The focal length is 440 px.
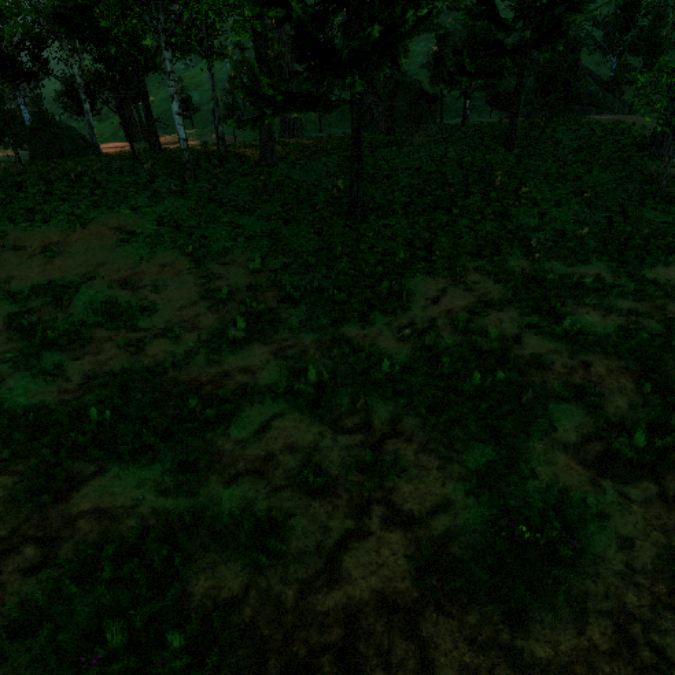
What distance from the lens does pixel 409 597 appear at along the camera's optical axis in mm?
4928

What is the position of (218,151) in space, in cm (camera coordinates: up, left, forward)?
(940, 612, 2314)

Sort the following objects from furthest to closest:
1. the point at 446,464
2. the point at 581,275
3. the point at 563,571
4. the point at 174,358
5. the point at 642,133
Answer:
1. the point at 642,133
2. the point at 581,275
3. the point at 174,358
4. the point at 446,464
5. the point at 563,571

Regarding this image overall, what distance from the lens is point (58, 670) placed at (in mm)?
4203

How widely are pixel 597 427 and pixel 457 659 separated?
183 inches

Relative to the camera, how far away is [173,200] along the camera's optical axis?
55.9 feet

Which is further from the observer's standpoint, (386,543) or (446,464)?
(446,464)

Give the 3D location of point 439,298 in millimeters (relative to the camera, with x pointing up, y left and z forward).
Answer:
(1051, -2863, 12615)

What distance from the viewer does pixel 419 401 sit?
820 cm

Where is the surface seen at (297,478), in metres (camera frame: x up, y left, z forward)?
(-2.16, 0.63, 6.51)

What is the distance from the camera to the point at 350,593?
5.00m

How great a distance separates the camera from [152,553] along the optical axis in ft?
17.9

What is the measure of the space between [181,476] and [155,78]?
219 ft

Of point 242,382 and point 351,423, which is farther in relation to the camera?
point 242,382

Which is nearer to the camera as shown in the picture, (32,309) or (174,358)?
(174,358)

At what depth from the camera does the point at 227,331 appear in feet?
36.1

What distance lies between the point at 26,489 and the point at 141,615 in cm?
344

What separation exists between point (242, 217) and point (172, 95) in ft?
19.1

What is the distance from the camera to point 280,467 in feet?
22.7

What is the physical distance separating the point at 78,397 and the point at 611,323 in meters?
12.0

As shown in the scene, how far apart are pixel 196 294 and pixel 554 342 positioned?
9.57 m

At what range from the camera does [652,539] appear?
214 inches

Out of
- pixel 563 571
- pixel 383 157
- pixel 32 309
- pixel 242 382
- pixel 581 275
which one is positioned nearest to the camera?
pixel 563 571
